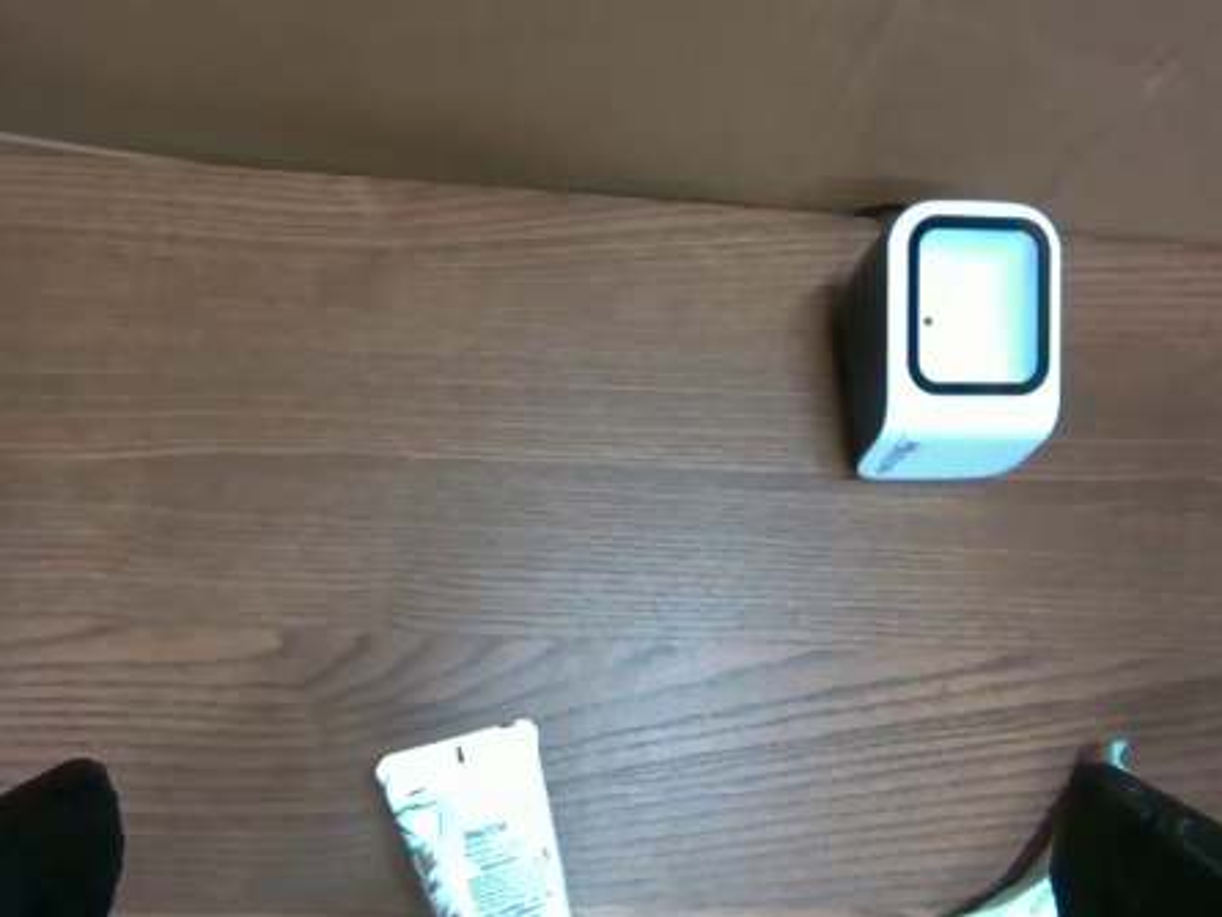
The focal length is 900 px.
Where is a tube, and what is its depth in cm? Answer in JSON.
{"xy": [468, 797], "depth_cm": 38.3}
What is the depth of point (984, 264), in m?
0.427
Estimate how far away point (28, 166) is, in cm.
47.5
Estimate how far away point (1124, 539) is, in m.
0.488
